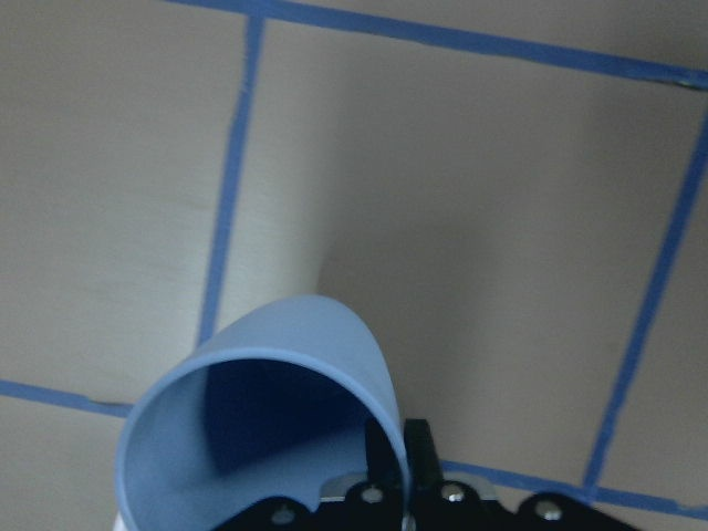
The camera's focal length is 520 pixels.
[request] How much distance separates the camera from the surface at (601,170)?
A. 0.290 m
B. 0.128 m
C. 0.085 m
D. 0.193 m
[reply] A.
[request] how far away is the surface at (483,253) from the camera in this shot
A. 0.450 m
B. 0.303 m
[reply] B.
[request] Distance of the surface at (396,304) relative to the surface at (552,478)?
A. 1.132 m
B. 0.299 m
C. 0.154 m
D. 0.582 m
[reply] C.
[request] What depth would a depth sensor at the camera report for the surface at (190,382)?
A. 0.115 m
B. 0.191 m
C. 0.319 m
[reply] B.
[request] Estimate the real-world distance between the surface at (483,253) and the surface at (601,170).
A. 0.079 m
B. 0.153 m
[reply] A.
[request] Depth to the surface at (675,302), please.
A. 0.305 m
B. 0.654 m
C. 0.142 m
[reply] A.
[request] Which of the surface at (552,478) and the surface at (201,53) is the camera farther from?
A. the surface at (201,53)
B. the surface at (552,478)
[reply] B.
[request] So how far is the surface at (190,382) from the surface at (675,302)?
A. 0.597 m
B. 1.303 m
C. 0.126 m
D. 0.274 m
[reply] D.
